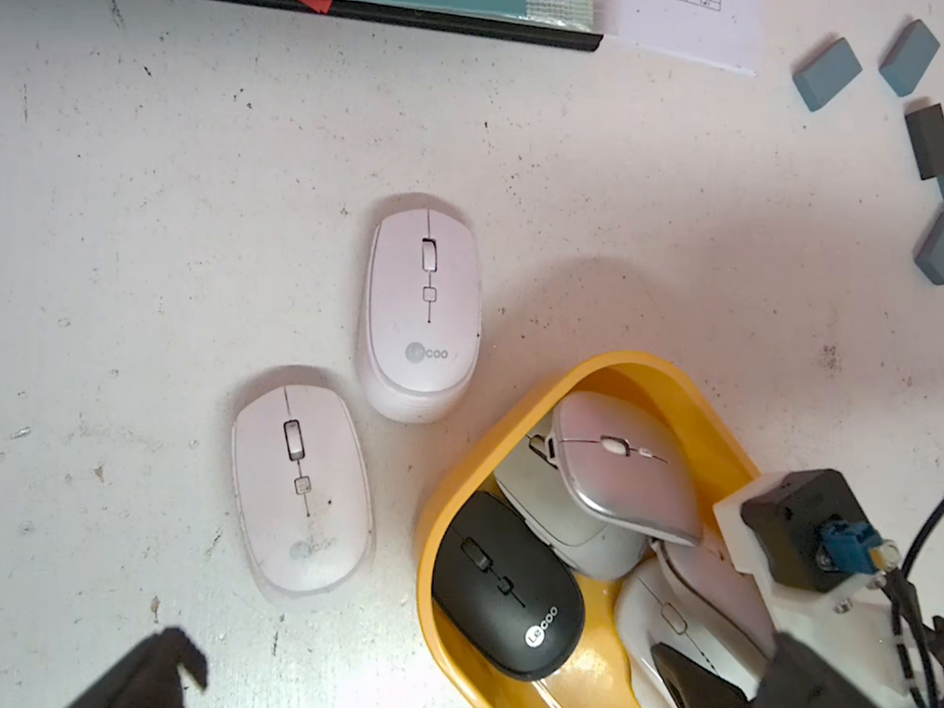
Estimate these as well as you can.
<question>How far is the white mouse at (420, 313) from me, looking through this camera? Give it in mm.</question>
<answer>300 mm.</answer>
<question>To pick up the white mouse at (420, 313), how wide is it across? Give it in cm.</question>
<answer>5.7 cm.</answer>
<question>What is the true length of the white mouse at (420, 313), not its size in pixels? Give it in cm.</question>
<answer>9.9 cm.</answer>
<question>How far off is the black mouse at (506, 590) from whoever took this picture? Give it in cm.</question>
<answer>30.4 cm.</answer>
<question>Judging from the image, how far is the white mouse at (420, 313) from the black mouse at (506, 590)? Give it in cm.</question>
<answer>13.2 cm.</answer>
